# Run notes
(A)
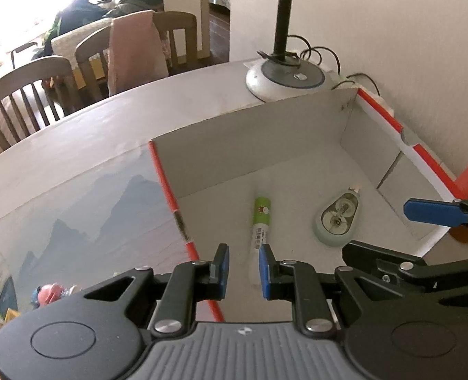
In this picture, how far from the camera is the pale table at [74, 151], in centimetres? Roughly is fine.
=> roughly 37 centimeters
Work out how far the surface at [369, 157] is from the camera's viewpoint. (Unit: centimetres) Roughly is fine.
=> roughly 33 centimeters
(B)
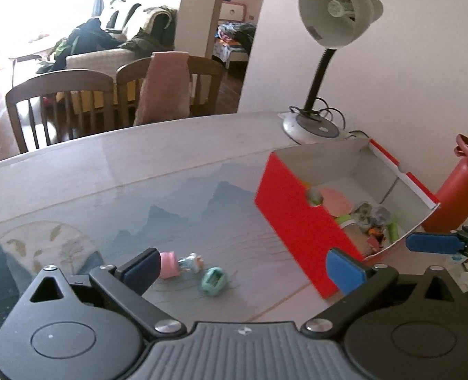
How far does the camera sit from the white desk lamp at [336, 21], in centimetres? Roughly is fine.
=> roughly 38 centimeters
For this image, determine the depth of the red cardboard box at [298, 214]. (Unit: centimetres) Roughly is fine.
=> roughly 34 centimeters
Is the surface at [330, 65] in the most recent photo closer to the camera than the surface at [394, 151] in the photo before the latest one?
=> nope
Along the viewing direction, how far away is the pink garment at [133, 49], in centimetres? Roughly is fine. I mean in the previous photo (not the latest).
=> roughly 75 centimeters
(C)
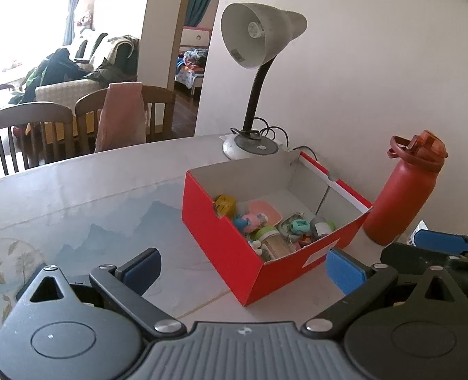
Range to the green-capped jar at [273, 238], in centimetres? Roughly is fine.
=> roughly 42 centimeters
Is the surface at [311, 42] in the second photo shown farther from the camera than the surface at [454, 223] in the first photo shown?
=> yep
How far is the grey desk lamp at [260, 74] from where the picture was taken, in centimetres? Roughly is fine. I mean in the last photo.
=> roughly 62 centimeters
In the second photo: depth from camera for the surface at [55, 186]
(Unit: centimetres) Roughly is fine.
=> roughly 38 centimeters
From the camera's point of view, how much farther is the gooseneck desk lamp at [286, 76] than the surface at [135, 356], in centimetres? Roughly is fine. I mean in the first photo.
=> roughly 39 centimeters
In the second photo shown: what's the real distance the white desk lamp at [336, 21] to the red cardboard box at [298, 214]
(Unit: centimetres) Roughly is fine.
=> roughly 37 centimeters
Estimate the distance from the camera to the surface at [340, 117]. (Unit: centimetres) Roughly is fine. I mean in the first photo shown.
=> roughly 33 centimeters
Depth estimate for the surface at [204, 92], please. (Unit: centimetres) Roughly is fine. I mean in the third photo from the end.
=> roughly 46 centimeters
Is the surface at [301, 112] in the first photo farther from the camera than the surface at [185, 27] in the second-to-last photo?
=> nope
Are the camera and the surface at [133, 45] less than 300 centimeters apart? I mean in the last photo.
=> yep
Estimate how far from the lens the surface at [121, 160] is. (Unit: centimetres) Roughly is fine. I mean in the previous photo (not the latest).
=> roughly 46 centimeters
